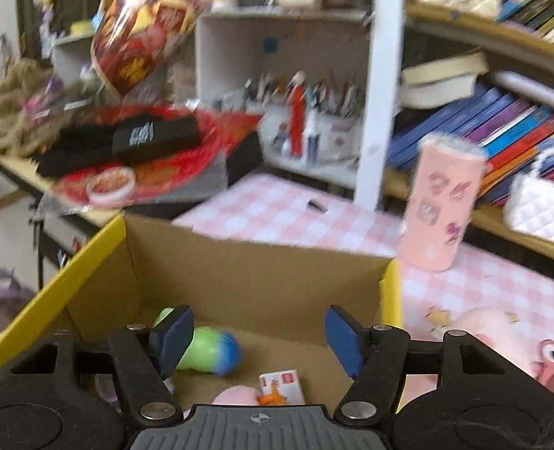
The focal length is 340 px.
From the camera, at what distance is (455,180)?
13.88 inches

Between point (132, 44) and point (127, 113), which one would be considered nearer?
point (132, 44)

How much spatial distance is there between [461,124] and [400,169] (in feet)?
0.460

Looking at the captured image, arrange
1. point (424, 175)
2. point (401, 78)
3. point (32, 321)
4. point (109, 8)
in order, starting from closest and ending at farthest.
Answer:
point (32, 321) → point (424, 175) → point (401, 78) → point (109, 8)

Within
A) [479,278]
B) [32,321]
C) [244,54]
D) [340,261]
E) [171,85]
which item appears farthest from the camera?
[171,85]

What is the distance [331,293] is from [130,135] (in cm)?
47.4

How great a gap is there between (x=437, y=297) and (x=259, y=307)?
22.8cm

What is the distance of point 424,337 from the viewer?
13.01 inches

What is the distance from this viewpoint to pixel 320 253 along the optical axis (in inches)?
10.16

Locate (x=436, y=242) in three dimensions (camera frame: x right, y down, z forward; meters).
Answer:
(0.200, 0.021, 0.396)

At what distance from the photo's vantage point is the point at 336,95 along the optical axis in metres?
0.712

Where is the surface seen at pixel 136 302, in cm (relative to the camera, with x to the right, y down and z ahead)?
(-14.5, 8.1, 32.8)

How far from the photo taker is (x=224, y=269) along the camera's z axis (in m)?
0.288

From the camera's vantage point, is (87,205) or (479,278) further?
(87,205)

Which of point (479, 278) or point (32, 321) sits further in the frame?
point (479, 278)

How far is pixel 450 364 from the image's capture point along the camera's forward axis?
70 millimetres

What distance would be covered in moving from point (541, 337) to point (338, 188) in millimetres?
447

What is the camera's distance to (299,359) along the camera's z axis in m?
0.305

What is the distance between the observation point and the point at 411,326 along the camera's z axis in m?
0.344

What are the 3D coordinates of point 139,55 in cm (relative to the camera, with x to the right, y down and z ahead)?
(-28.7, -36.2, 61.8)

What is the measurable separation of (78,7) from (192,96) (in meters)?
1.073

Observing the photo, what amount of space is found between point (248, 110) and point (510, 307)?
673 millimetres

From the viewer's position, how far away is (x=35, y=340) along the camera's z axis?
18.4 cm
